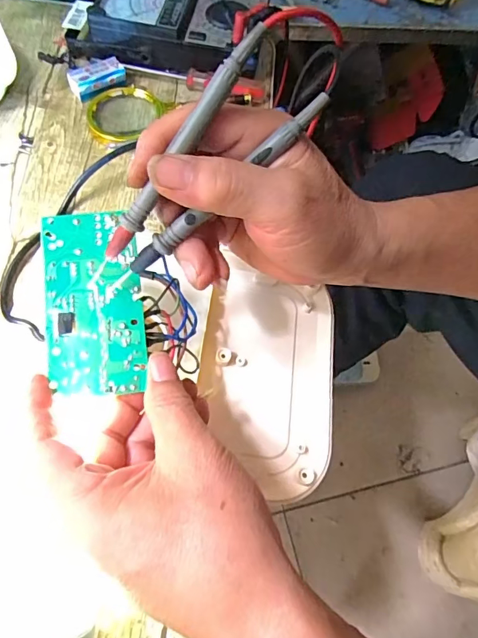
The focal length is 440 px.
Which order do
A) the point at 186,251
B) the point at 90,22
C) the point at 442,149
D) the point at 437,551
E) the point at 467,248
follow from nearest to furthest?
the point at 186,251, the point at 467,248, the point at 90,22, the point at 437,551, the point at 442,149

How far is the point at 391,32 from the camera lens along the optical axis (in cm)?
54.4

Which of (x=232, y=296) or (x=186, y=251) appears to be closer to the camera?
(x=186, y=251)

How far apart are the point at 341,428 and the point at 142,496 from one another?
653mm

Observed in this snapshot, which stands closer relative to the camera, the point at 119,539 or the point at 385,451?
the point at 119,539

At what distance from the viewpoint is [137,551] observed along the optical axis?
177 mm

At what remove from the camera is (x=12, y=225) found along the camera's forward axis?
0.333m

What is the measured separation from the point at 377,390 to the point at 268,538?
2.268ft

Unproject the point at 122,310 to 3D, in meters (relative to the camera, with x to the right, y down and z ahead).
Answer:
(-0.066, -0.006, 0.245)

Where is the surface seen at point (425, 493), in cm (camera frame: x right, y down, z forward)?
(30.5, 28.5, 77.1)

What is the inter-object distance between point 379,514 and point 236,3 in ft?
2.431

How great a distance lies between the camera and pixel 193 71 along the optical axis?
0.408 meters

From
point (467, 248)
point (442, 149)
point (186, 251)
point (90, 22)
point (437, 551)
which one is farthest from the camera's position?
point (442, 149)

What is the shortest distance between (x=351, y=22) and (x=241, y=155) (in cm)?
43.4

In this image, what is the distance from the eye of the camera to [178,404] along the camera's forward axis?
0.730 feet

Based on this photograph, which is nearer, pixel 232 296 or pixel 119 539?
pixel 119 539

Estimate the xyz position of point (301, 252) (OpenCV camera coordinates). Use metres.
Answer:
(0.031, -0.034, 0.220)

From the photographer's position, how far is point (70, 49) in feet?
1.344

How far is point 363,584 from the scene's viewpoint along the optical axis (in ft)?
2.291

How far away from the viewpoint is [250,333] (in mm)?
317

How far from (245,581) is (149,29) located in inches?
17.14

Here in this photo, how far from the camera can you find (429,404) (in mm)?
840

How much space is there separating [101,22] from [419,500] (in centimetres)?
80.6
